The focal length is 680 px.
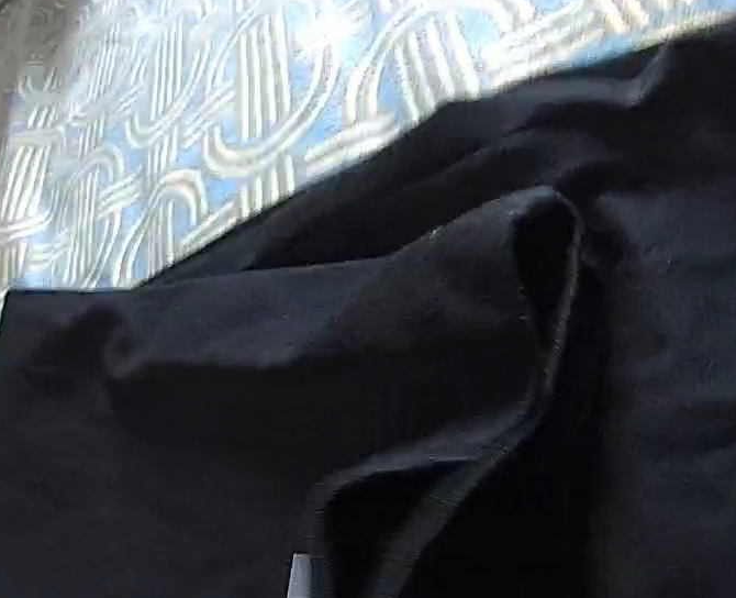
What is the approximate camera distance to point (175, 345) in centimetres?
18.1

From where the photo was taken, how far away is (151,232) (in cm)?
26.3

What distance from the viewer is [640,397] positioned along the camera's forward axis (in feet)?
0.375

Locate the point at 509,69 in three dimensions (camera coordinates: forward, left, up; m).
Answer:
(0.176, -0.038, 0.064)

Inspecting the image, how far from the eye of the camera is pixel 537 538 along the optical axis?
11.5 cm

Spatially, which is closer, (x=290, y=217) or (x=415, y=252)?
(x=415, y=252)

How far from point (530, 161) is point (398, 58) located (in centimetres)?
7.7

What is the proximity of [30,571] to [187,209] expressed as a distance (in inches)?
5.64

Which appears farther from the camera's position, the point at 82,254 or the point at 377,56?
the point at 82,254

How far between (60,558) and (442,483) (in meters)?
0.150

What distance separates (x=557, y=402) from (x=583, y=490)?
0.017 meters

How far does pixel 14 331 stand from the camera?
0.232 metres

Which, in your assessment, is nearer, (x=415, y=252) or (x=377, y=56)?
(x=415, y=252)

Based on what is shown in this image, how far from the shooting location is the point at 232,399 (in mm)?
165

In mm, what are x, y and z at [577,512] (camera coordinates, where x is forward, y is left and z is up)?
(114, -38, -38)

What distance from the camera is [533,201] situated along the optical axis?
0.125 metres

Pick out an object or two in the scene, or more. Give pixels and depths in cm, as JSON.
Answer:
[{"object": "ridge", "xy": [519, 332], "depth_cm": 11.9}]

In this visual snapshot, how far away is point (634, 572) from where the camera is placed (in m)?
0.103
